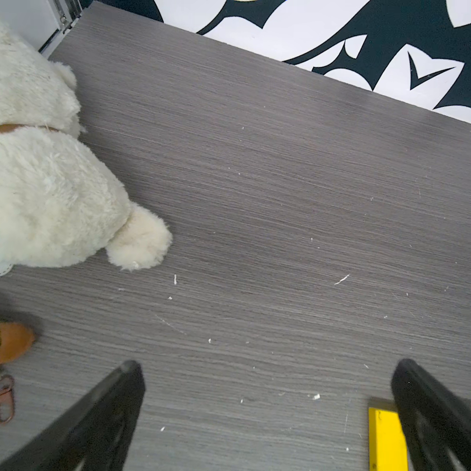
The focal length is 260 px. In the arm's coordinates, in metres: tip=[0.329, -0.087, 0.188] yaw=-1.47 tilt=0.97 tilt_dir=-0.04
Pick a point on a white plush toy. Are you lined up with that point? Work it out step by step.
White plush toy: at (1, 183)
Spot straight below the gripper: (223, 376)
Offset right in the picture ≈ -0.167 m
Offset up in the picture ≈ 0.108 m
Picture right, in the arm's axes = (cos(yaw), sin(yaw)) = (cos(-1.47), sin(-1.47)) = (0.101, -0.995)
Picture up, in the arm's axes = (-sin(yaw), cos(yaw)) = (0.995, 0.101)
Move = offset right × picture right + offset up × picture up = -0.167 × (0.101, -0.995) + 0.108 × (0.995, 0.101) = (0.091, 0.177) m
New position = tip + move = (0.329, -0.087) + (0.091, 0.177) = (0.420, 0.090) m
Length of the move = √(0.091² + 0.177²) = 0.199 m
Lined up (within 0.02 m)? 0.199 ≥ 0.02, so no
